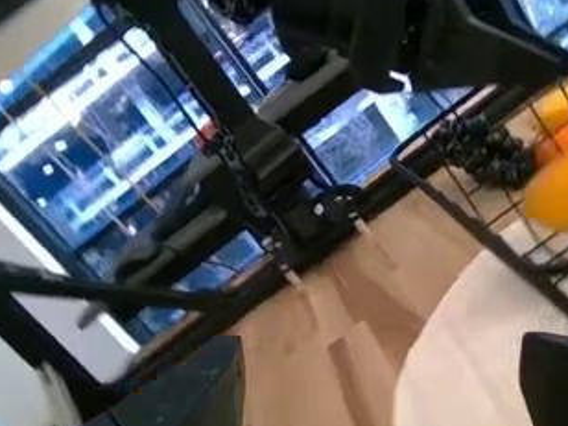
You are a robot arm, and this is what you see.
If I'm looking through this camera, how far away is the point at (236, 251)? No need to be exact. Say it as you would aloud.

One hundred nineteen centimetres.

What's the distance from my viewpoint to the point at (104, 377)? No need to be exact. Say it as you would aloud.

Eighty-three centimetres.

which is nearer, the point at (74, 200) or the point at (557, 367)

The point at (557, 367).

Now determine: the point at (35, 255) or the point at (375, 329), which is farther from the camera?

The point at (35, 255).

